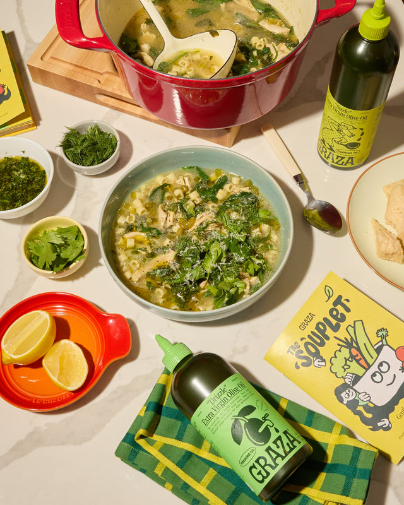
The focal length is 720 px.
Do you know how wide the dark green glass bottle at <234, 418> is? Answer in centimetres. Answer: 6.9cm
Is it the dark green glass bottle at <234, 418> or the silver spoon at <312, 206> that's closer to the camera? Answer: the dark green glass bottle
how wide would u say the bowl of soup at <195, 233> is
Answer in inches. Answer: 8.7in
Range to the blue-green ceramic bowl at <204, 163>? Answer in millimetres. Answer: 854mm
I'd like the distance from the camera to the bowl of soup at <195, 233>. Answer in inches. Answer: 32.0in
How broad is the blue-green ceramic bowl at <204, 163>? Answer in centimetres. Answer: 21.9cm
